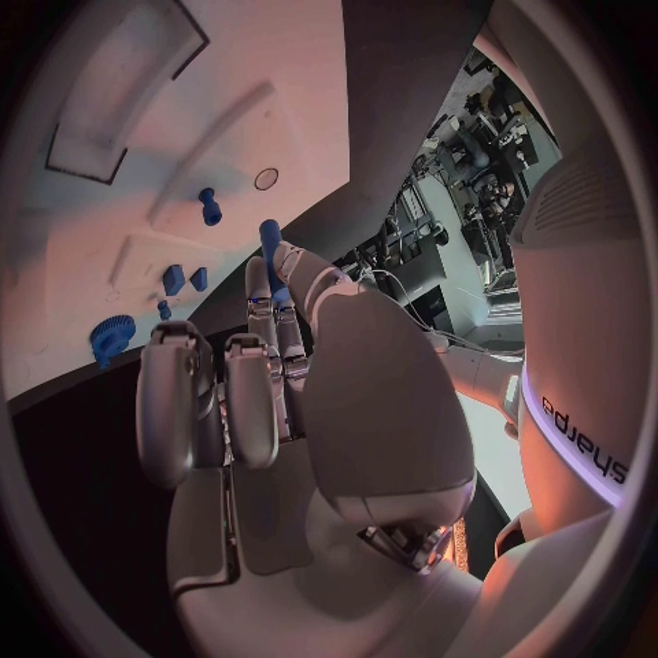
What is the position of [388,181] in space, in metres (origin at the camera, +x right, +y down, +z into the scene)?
(0.113, -0.208, 0.276)

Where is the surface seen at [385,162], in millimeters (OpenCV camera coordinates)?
(88, -190, 215)

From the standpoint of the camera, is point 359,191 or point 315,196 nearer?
point 315,196

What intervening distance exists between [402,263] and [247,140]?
1.54m

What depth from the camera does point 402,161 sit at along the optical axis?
0.746 ft

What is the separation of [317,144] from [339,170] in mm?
63

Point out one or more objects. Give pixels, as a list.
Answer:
- small blue peg (269,240)
- white task board (295,98)
- blue gear (111,336)

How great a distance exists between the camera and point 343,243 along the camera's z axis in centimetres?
50.6

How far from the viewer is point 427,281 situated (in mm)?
1352

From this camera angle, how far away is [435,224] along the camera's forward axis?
1.26 m

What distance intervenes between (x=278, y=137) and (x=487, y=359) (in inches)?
18.90

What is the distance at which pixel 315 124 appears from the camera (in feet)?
0.35

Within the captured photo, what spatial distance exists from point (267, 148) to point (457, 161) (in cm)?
266.2

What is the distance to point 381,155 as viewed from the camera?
0.20m

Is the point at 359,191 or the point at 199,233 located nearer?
the point at 199,233

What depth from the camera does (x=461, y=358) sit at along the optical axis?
0.37 m

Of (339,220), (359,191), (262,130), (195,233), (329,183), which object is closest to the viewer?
(262,130)

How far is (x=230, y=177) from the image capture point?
0.350ft
